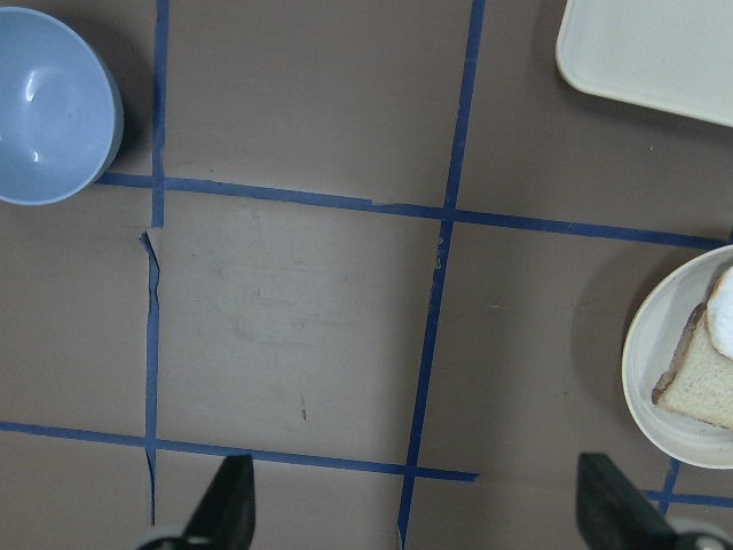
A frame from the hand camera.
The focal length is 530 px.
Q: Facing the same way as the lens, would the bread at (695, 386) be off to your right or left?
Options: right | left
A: right
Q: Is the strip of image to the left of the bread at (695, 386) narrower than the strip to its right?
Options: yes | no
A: no
